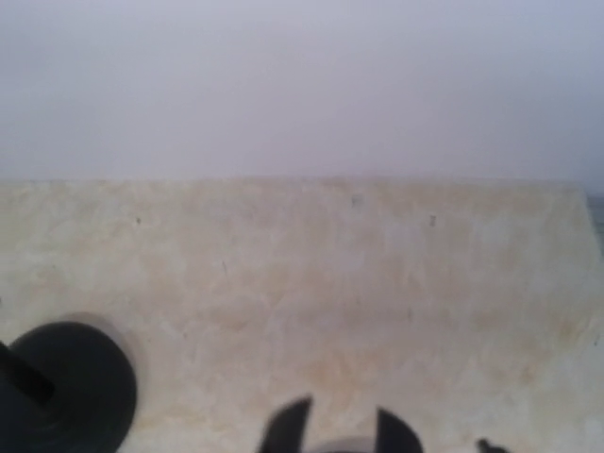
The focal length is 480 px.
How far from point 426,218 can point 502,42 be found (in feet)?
0.478

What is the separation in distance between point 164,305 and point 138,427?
8.9 centimetres

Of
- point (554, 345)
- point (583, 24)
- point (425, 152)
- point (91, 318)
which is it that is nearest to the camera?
point (583, 24)

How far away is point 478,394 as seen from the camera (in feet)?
0.947

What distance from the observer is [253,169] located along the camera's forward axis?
40.1cm

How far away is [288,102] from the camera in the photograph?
1.126ft

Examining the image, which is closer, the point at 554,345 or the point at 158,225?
the point at 554,345

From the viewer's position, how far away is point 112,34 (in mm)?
303

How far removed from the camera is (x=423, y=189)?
0.391 meters

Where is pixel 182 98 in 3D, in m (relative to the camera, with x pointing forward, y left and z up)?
(0.346, 0.085, 0.095)

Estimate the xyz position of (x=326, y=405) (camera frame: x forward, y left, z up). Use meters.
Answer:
(0.291, -0.018, -0.112)

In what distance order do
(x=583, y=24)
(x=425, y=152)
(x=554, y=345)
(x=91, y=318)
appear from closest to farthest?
1. (x=583, y=24)
2. (x=554, y=345)
3. (x=91, y=318)
4. (x=425, y=152)

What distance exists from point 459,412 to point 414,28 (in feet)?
0.802

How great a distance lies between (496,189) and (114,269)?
0.319 metres

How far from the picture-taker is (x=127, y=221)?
388 mm

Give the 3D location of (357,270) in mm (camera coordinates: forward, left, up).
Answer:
(350, -44, -32)

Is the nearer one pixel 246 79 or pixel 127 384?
pixel 127 384

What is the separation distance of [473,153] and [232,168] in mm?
198

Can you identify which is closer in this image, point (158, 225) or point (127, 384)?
point (127, 384)

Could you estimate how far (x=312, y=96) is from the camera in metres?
0.338

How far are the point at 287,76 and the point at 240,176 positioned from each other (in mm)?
110

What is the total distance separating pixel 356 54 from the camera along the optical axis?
1.009 ft

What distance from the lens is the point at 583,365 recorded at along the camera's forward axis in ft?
0.960
